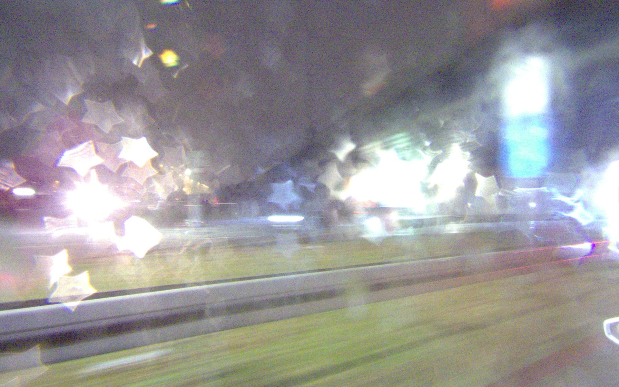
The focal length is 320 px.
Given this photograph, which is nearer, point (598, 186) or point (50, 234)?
point (50, 234)

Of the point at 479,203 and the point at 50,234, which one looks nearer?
the point at 50,234

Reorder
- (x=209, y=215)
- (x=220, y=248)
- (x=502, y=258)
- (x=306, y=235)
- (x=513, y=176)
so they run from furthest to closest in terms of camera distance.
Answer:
(x=209, y=215)
(x=306, y=235)
(x=220, y=248)
(x=513, y=176)
(x=502, y=258)

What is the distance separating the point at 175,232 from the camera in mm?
11737

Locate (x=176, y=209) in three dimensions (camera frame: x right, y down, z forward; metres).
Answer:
(-10.75, 1.04, 25.19)

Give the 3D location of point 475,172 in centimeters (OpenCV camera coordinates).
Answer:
(1750, -244, 3393)

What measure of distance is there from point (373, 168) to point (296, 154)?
478 inches

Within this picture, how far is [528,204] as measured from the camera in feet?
119

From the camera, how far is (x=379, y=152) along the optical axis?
1035 inches

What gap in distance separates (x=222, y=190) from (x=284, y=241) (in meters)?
47.2

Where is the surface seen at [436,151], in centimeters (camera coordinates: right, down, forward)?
(1007, -348, 2572)

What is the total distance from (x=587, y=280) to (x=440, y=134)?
14.7 meters

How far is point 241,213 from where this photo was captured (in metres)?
24.5

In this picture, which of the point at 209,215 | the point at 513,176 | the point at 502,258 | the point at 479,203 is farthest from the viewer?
the point at 479,203

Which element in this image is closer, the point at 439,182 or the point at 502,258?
the point at 502,258

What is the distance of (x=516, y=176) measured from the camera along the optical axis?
515cm

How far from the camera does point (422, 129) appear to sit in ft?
56.8

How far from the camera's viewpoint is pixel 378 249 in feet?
27.3

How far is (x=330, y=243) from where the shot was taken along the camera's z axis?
8.97m

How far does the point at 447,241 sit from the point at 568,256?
16.4 ft

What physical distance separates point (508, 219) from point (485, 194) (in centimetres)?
2337

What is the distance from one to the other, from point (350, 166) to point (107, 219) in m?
18.1

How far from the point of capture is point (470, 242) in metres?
9.08
